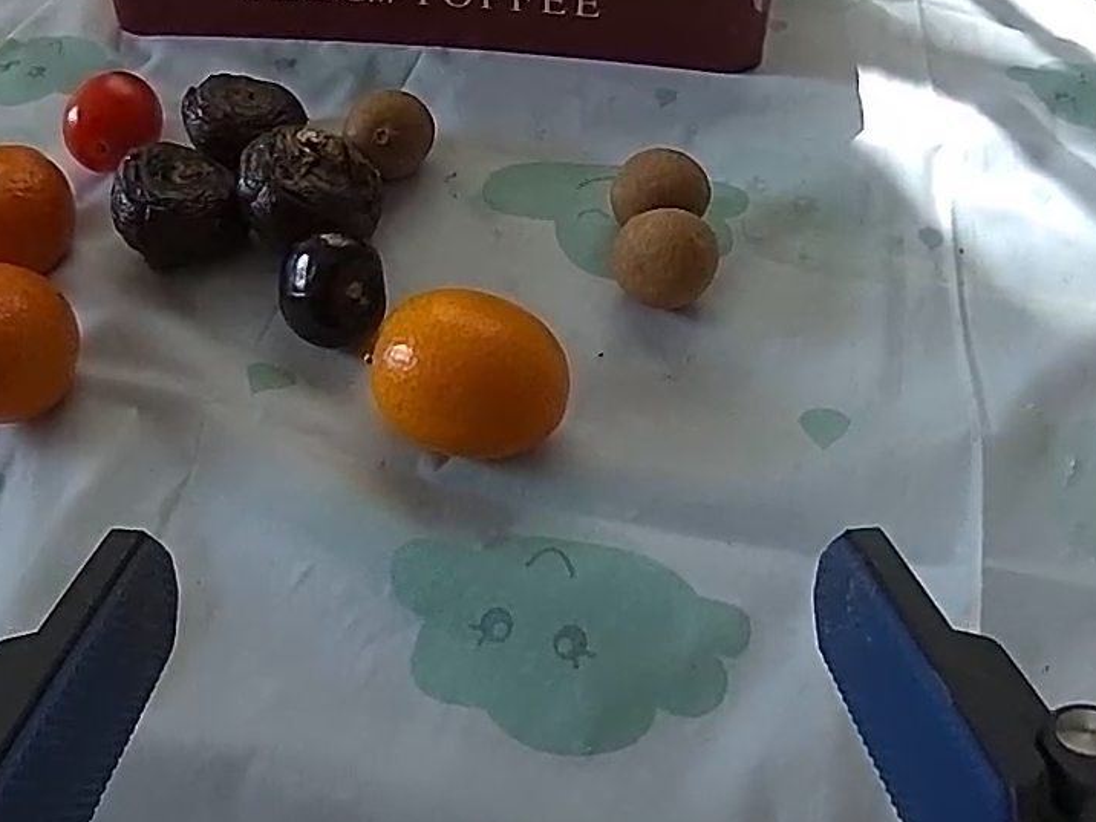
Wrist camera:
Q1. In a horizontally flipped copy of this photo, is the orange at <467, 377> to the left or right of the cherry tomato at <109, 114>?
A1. left

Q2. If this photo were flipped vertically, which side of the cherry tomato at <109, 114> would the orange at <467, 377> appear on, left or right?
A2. right

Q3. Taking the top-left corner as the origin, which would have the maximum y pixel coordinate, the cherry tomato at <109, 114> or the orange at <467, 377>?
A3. the orange

